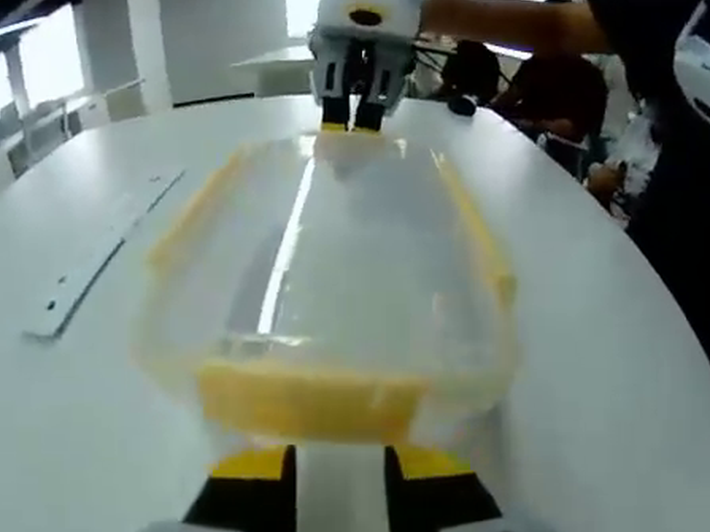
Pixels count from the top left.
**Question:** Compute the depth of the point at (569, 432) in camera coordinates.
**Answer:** It's 5.7 in away.

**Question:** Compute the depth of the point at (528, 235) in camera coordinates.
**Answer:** It's 11.6 in away.

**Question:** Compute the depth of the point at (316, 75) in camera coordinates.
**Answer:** It's 9.7 in away.

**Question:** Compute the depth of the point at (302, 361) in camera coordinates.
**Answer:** It's 6.8 in away.

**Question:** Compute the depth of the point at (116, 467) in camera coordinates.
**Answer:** It's 4.6 in away.

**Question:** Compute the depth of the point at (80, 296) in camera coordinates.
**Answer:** It's 8.2 in away.

